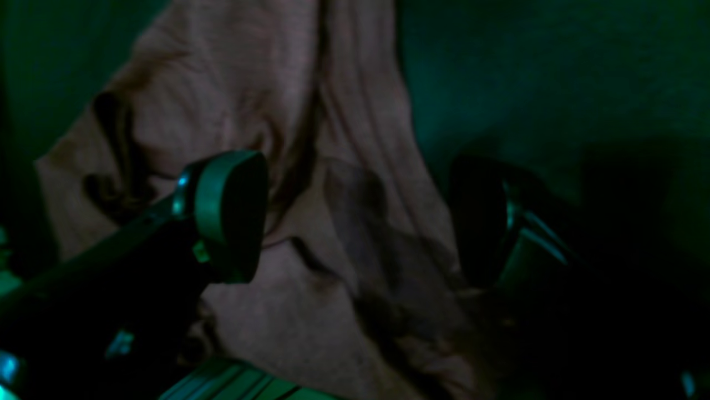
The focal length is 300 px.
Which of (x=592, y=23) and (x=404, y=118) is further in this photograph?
(x=404, y=118)

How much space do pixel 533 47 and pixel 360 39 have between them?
5.4cm

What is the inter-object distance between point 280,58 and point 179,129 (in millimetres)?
89

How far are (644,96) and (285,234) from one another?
0.141 meters

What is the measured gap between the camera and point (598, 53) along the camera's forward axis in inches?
3.00

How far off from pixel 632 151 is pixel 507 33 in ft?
0.151

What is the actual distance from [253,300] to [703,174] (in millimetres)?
199

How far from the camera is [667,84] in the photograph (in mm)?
72

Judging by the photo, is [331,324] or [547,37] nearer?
[547,37]

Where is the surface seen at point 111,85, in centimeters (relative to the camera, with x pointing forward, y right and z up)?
(18.7, -15.2, 7.1)

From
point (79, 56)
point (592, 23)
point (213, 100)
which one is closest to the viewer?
point (592, 23)

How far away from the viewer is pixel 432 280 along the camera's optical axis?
0.122m

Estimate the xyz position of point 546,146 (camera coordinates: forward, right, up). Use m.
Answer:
(0.089, 0.056, 0.016)

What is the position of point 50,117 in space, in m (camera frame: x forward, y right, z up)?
(0.271, -0.277, 0.075)

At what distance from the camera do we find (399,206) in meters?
0.119

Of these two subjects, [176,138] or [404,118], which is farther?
[176,138]

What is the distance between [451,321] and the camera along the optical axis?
0.401 ft

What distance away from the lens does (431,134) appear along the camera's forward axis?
105mm

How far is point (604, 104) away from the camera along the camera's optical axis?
0.259 feet

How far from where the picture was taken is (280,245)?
156 mm

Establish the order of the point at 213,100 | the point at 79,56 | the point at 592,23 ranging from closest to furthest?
1. the point at 592,23
2. the point at 213,100
3. the point at 79,56

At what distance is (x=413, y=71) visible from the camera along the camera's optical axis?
101 mm

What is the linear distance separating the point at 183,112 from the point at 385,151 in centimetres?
12.3
